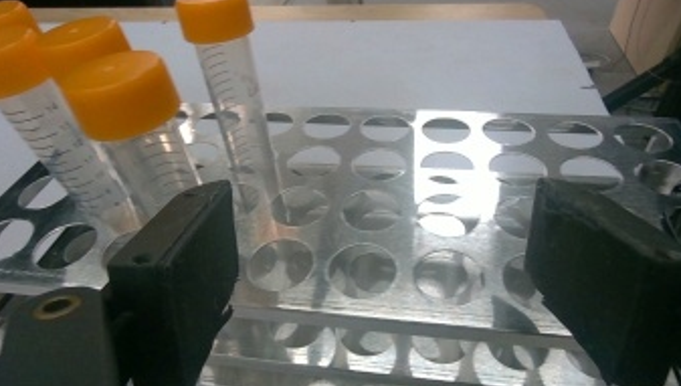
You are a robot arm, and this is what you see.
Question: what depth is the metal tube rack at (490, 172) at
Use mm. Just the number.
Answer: 146

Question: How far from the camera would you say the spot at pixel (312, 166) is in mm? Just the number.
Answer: 155

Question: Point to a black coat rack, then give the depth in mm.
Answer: Can't see any black coat rack

